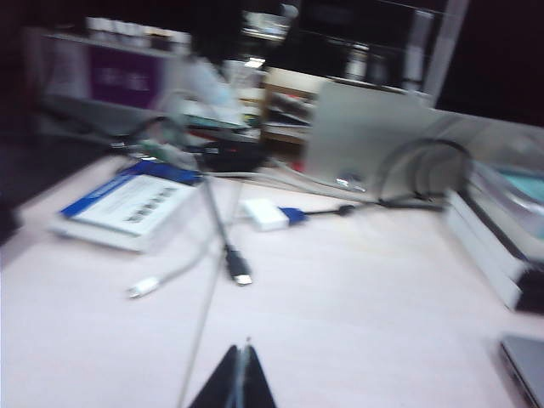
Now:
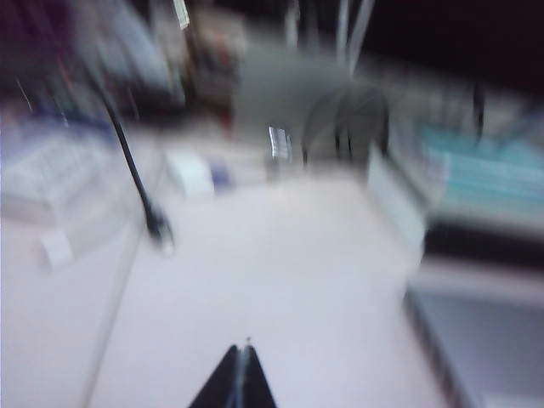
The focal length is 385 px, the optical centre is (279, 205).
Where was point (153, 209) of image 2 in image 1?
[231, 248]
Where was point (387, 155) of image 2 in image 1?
[468, 201]
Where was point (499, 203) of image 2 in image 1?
out of view
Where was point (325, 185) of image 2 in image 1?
[401, 229]
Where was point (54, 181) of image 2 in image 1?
[146, 218]
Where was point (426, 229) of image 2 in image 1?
[518, 280]
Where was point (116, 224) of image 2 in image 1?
[198, 260]
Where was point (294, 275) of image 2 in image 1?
[371, 321]
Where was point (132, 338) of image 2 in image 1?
hidden
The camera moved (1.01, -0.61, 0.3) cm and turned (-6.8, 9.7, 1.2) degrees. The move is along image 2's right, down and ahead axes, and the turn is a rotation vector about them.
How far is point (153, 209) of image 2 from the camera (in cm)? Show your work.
In image 1: (231, 248)
Lens distortion: small
With the camera's turn undone = (231, 248) rotated by (6.8, -9.7, -1.2) degrees = (164, 204)
Disparity in x = 164 − 153 = 11 px
Pixels from centre = 164 − 279 = -115 px
Depth = (focal length × move right − pixels from centre × move ahead) / disparity = (385 × 1.01 − (-115) × 0.3) / 11 = (388.85 − (-34.5)) / 11 = 423.35 / 11 = 38.5 cm
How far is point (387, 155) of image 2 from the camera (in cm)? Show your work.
In image 1: (468, 201)
Lens distortion: small
With the camera's turn undone = (468, 201) rotated by (6.8, -9.7, -1.2) degrees = (393, 154)
Disparity in x = 393 − 387 = 6 px, too small to triangulate
Depth ≈ 59.3 cm
